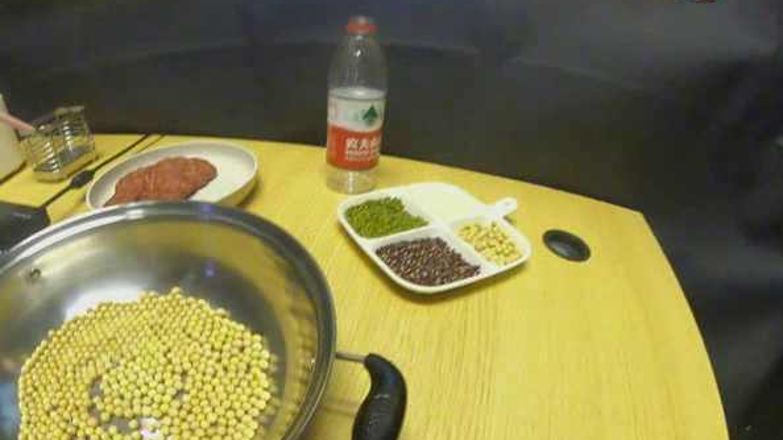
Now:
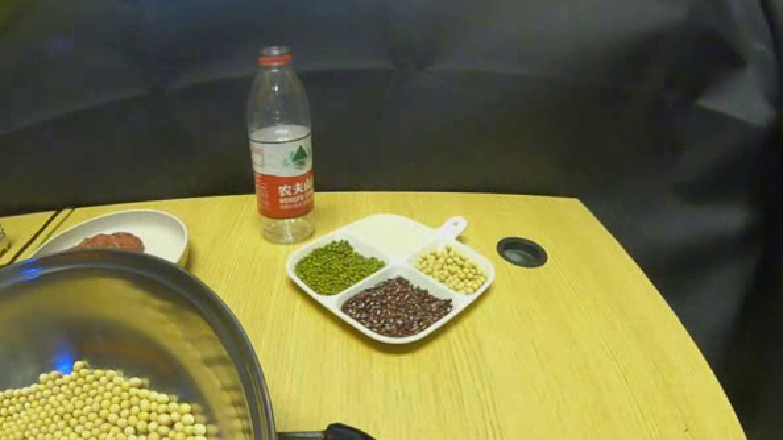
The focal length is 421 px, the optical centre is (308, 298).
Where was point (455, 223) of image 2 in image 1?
[506, 203]
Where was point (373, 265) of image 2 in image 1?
[417, 223]
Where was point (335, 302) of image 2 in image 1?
[371, 245]
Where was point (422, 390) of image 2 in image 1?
[428, 338]
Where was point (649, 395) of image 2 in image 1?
[649, 404]
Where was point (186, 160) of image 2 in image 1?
[272, 109]
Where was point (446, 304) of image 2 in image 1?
[474, 269]
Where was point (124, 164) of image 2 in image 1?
[215, 105]
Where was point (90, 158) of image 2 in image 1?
[184, 96]
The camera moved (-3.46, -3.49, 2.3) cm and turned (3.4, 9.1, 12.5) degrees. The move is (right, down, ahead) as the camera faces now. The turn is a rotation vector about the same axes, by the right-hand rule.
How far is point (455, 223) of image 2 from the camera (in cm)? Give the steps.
In image 1: (506, 203)
Lens distortion: too large to triangulate
Estimated depth: about 40.5 cm
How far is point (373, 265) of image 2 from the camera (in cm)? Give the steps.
In image 1: (417, 223)
Lens distortion: too large to triangulate
Estimated depth: about 37.0 cm
